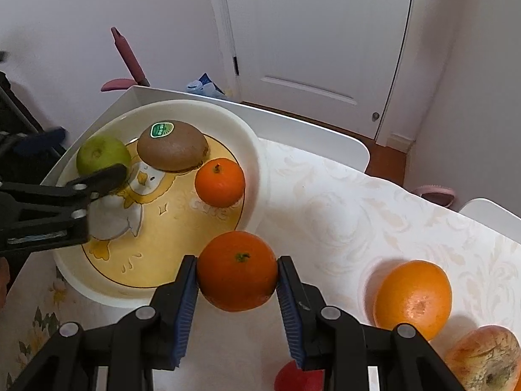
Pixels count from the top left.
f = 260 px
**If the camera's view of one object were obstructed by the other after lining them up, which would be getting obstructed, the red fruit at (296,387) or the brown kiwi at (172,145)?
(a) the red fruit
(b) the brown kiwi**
b

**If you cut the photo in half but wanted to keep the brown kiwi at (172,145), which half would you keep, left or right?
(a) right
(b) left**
b

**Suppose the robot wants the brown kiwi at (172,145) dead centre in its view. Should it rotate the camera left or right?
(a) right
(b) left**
b

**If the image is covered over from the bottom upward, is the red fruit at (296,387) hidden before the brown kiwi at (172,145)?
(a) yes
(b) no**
a

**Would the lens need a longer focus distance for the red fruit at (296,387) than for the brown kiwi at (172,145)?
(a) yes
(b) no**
b

